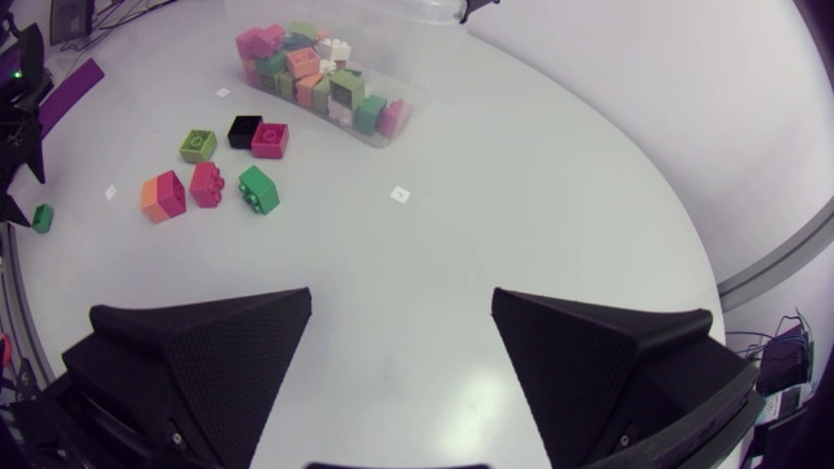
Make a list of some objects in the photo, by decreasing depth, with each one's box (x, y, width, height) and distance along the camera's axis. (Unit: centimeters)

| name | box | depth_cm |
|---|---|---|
| red toy block | [296, 73, 27, 35] | 30.2 |
| green toy block | [278, 70, 19, 30] | 29.8 |
| white toy block | [327, 96, 26, 30] | 29.7 |
| green toy block | [353, 95, 34, 40] | 28.8 |
| green toy block | [313, 77, 17, 38] | 28.4 |
| green toy block | [255, 50, 32, 27] | 27.8 |
| pink toy block | [378, 100, 35, 39] | 27.0 |
| pink toy block | [252, 122, 36, 37] | 26.7 |
| green toy block | [331, 70, 34, 41] | 26.1 |
| pink toy block | [236, 27, 26, 33] | 26.0 |
| pink toy block | [287, 47, 34, 31] | 25.9 |
| green toy block | [180, 129, 36, 34] | 24.8 |
| clear plastic container | [225, 0, 242, 147] | 22.6 |
| green toy block | [238, 165, 42, 50] | 22.5 |
| white toy block | [315, 38, 36, 23] | 22.5 |
| red toy block | [189, 162, 35, 46] | 21.8 |
| green toy block | [287, 21, 31, 19] | 21.4 |
| pink toy block | [156, 171, 30, 47] | 20.5 |

